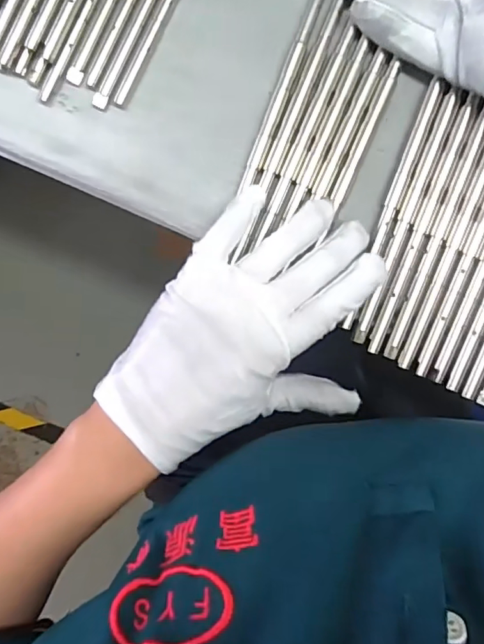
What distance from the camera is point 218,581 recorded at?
0.204 meters

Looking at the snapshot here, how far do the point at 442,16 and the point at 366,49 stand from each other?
40 mm

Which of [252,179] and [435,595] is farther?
[252,179]

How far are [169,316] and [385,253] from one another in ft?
0.412

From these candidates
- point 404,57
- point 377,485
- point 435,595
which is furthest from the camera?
point 404,57

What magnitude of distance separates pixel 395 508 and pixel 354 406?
0.082m

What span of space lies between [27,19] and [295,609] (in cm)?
30.6

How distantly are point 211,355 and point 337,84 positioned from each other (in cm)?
16.5

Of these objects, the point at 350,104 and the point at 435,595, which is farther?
the point at 350,104

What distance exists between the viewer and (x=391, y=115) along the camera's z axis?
28.1 centimetres

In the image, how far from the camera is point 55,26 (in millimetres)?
256

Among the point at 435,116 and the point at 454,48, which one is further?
the point at 435,116

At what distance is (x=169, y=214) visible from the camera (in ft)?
0.941

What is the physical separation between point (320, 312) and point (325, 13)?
166mm

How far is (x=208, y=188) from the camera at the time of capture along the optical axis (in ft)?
0.930

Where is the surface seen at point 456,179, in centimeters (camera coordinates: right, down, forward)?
(11.8, -8.1, 27.9)

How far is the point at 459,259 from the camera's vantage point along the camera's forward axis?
11.25 inches

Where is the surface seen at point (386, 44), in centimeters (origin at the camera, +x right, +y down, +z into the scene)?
(7.7, -15.0, 25.9)

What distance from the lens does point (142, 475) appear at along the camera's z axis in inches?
10.46

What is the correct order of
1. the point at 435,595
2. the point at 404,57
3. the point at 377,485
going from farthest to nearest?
the point at 404,57 → the point at 377,485 → the point at 435,595

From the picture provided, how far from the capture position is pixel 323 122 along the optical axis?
0.896ft

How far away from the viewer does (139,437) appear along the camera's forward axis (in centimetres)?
25.5

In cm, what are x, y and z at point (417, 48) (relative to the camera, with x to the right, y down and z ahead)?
(9.2, -14.4, 25.5)
